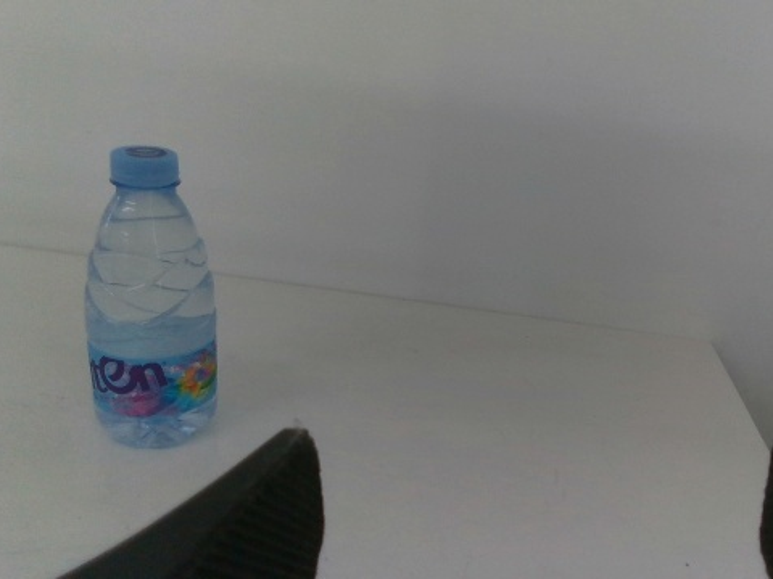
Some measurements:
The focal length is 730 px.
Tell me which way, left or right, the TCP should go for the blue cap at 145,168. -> Should be left.
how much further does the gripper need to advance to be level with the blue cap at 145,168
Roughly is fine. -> Roughly 26 centimeters ahead of the tips.
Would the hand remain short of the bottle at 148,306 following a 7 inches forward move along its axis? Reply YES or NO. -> YES
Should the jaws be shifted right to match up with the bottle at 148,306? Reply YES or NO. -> NO
